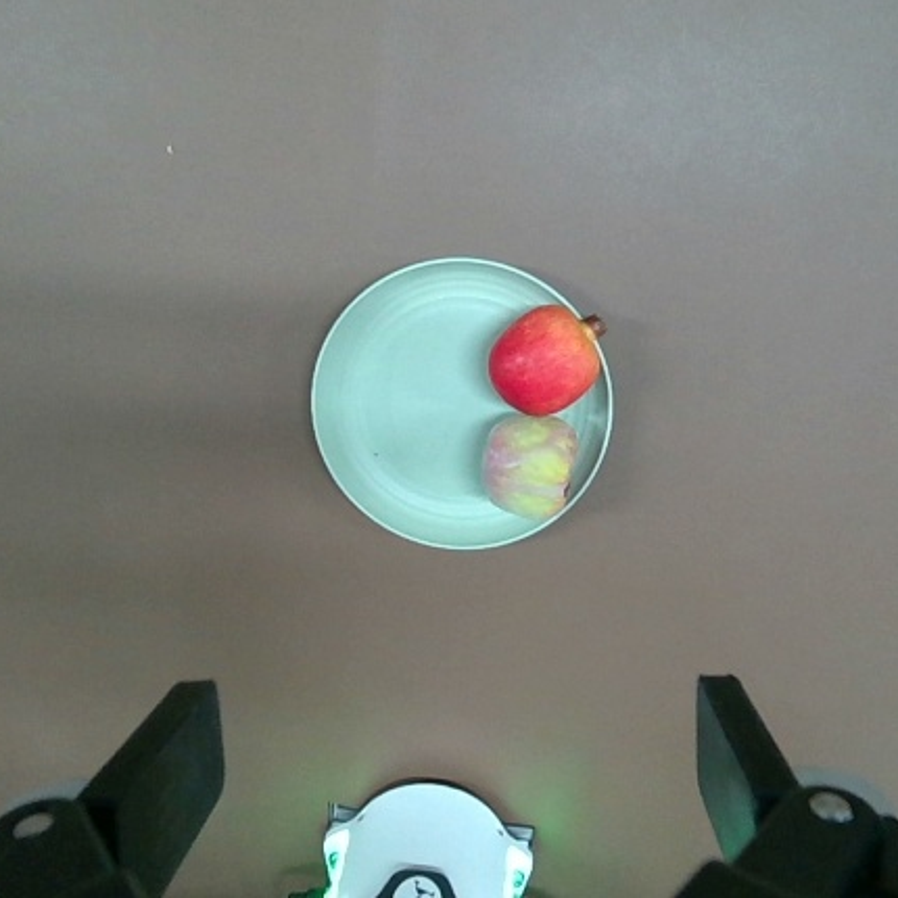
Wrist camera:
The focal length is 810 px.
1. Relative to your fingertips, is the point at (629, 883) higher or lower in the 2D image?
lower
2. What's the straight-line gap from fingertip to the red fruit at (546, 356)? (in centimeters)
37.7
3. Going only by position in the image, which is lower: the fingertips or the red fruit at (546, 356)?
the fingertips
